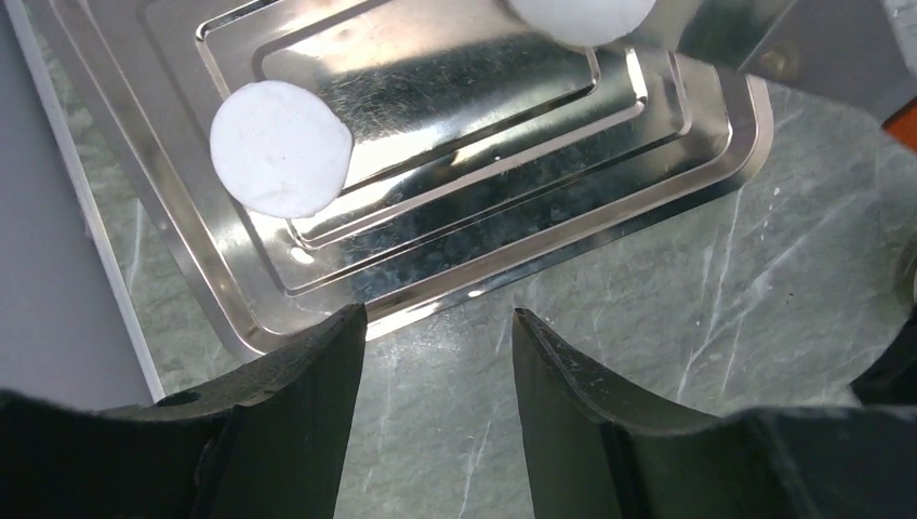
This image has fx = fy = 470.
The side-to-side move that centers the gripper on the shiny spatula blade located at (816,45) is 0.160 m to the right.
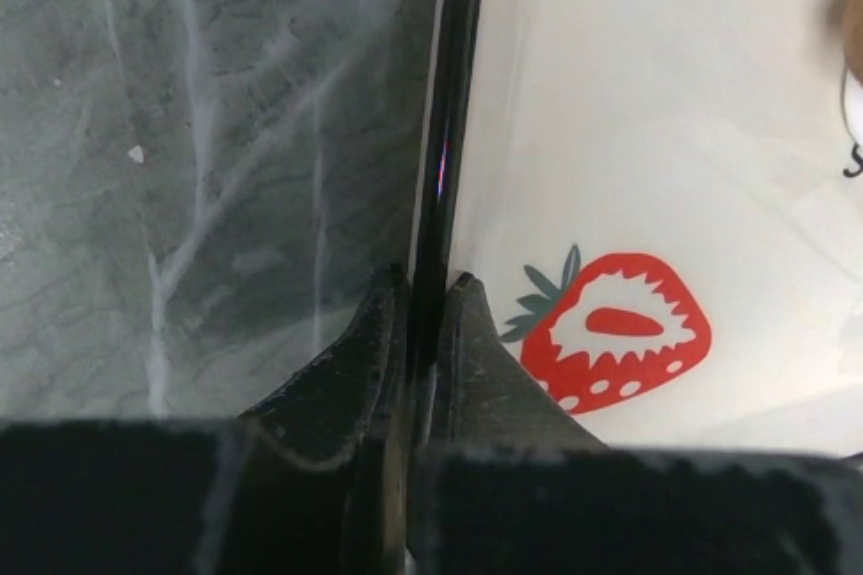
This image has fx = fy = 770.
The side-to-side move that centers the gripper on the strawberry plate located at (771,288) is 0.086 m to the right.
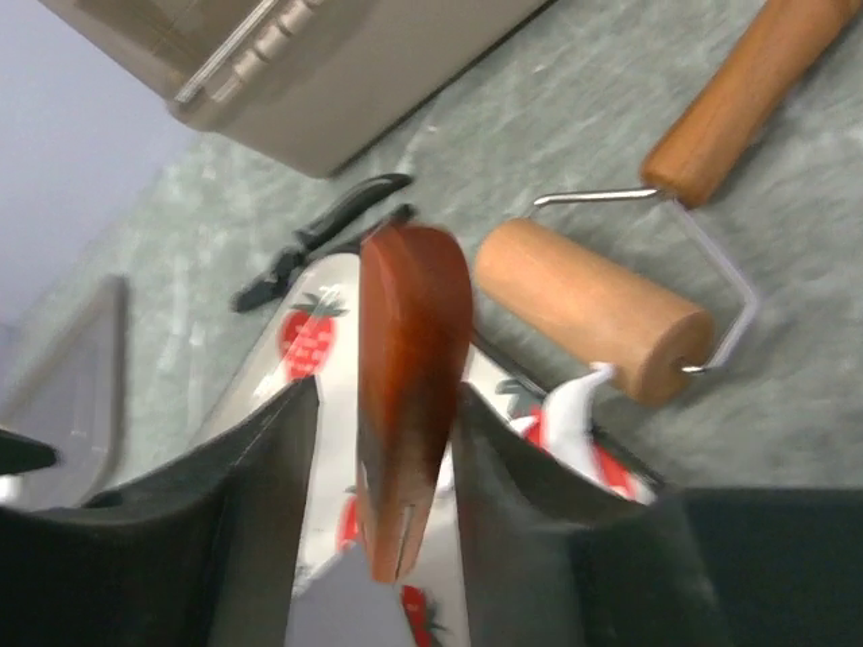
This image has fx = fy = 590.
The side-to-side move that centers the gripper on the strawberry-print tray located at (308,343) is 0.057 m to the left.
